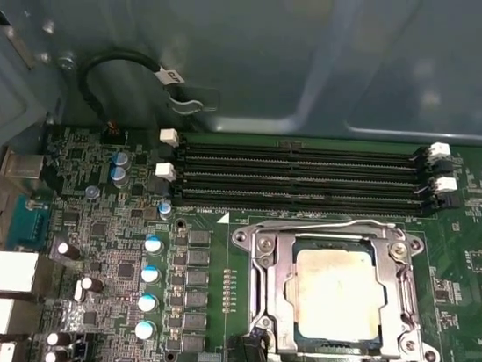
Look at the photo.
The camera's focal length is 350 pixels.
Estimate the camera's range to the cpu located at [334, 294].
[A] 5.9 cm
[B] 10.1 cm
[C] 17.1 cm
C
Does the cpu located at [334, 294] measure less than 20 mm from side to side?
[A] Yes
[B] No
B
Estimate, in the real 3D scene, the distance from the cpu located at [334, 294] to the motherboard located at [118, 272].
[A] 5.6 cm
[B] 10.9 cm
B
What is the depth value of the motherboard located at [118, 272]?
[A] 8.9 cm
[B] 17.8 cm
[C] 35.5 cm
B
